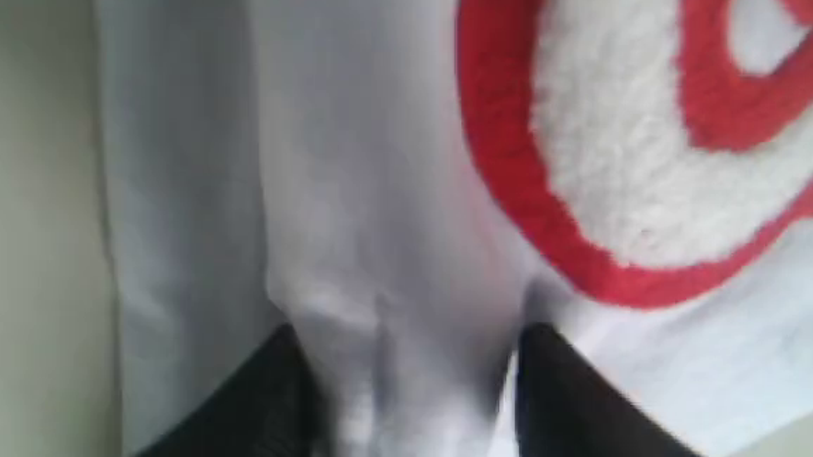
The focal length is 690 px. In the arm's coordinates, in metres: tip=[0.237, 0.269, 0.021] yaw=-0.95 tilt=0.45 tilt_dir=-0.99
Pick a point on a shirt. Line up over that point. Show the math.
Shirt: pixel (360, 155)
Going straight down, the gripper lands at: (412, 363)
Error right in the picture ≈ -0.008 m
Error up in the picture ≈ 0.039 m
Picture right, in the arm's axes = (cos(yaw), sin(yaw)) = (cos(-0.95), sin(-0.95)) = (0.582, -0.813)
Picture up, in the arm's axes = (-sin(yaw), cos(yaw)) = (0.813, 0.582)
Move = error right × picture right + error up × picture up = -0.008 × (0.582, -0.813) + 0.039 × (0.813, 0.582) = (0.027, 0.029) m
Goal = tip + move = (0.237, 0.269) + (0.027, 0.029) = (0.264, 0.298) m
Length of the move = √(0.027² + 0.029²) = 0.040 m
Lined up before moving (within 0.02 m)? 0.040 ≥ 0.02, so no
